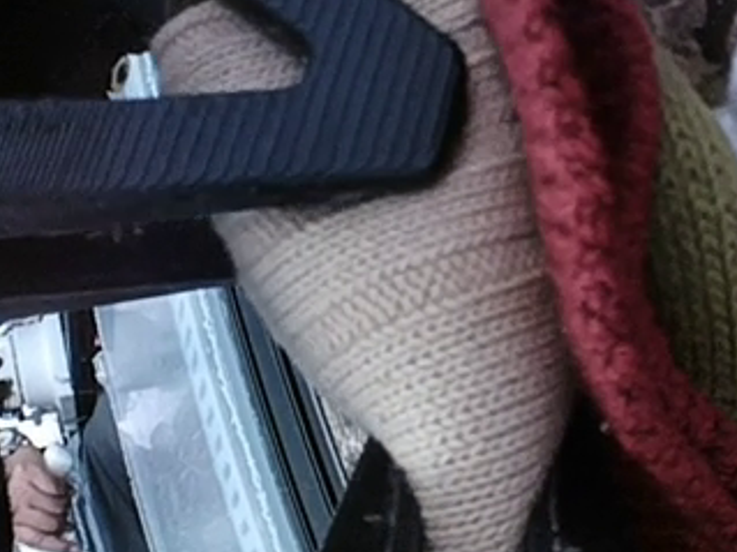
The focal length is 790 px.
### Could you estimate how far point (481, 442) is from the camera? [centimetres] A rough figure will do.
7cm

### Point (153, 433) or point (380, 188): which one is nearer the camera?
point (380, 188)

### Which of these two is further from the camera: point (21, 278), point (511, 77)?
point (21, 278)

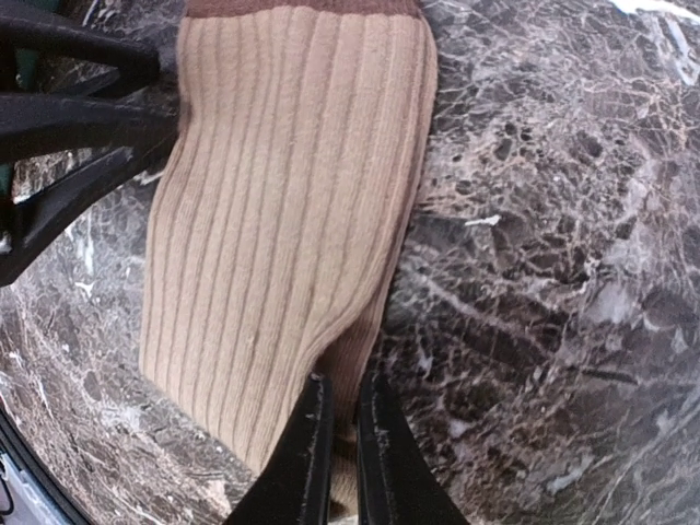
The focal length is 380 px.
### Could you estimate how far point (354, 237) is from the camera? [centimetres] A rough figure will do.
9cm

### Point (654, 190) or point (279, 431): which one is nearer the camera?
point (654, 190)

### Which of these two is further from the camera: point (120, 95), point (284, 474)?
point (120, 95)

